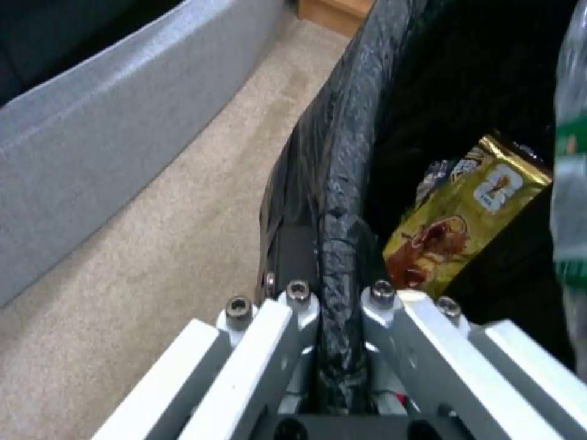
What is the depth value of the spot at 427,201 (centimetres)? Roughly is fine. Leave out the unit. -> 24
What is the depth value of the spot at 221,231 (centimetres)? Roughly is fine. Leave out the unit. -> 51
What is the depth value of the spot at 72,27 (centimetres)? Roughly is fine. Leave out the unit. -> 36
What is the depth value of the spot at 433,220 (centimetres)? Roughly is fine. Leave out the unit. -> 25
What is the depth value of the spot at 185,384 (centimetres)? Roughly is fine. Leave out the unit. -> 7
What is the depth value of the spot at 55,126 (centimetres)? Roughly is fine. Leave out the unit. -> 36
